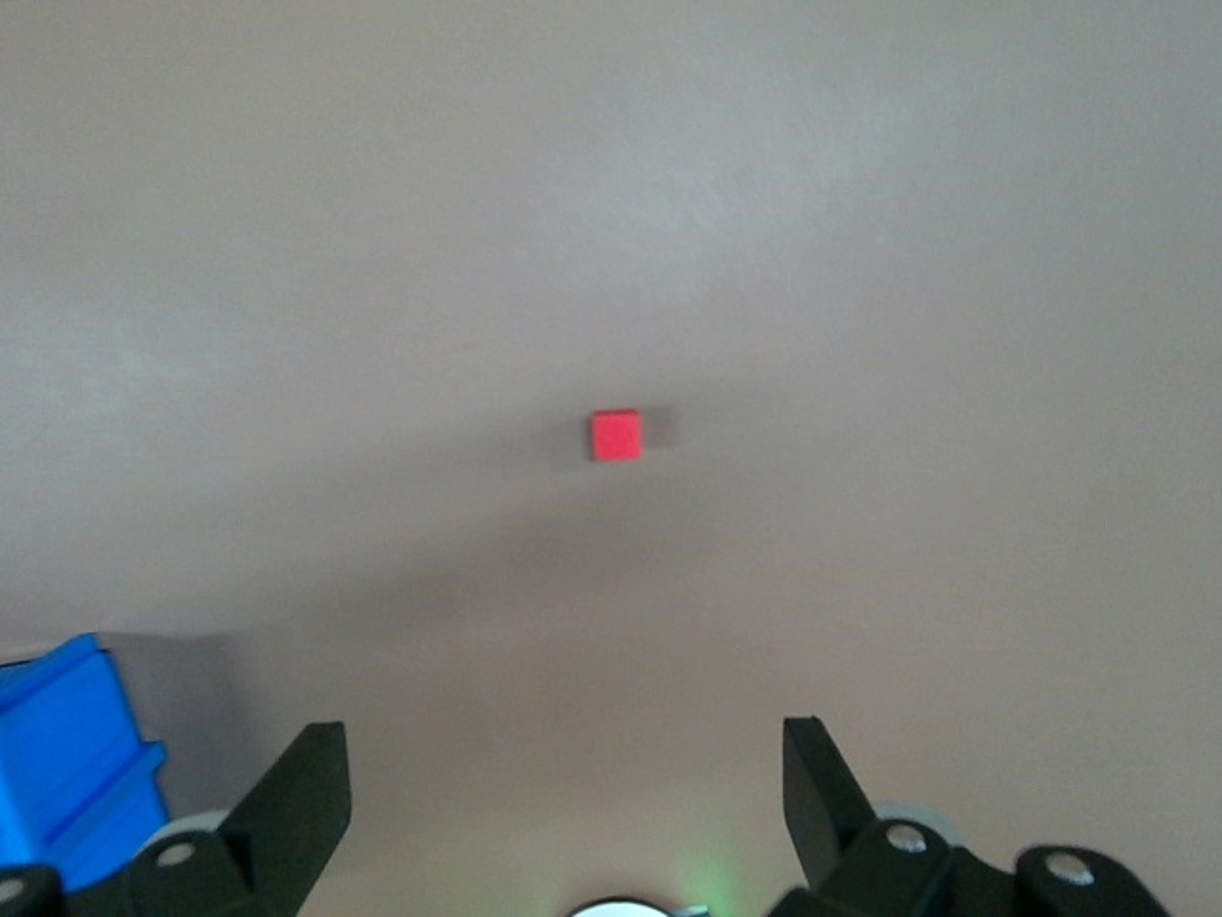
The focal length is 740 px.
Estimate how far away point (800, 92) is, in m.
0.551
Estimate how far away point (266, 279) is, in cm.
59.2
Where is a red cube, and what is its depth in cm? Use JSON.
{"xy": [613, 428], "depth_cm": 58.9}
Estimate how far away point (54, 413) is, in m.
0.622
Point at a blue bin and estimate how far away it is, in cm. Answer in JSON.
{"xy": [83, 803], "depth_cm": 59.7}
